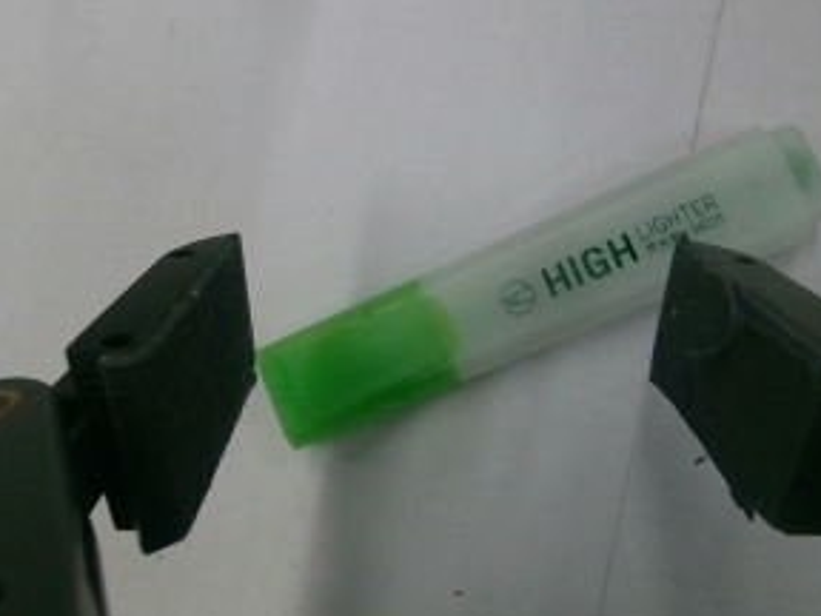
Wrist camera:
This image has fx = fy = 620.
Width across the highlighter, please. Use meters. 0.023 meters
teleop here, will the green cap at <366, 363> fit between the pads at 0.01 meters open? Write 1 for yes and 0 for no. 0
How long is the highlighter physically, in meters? 0.118 meters
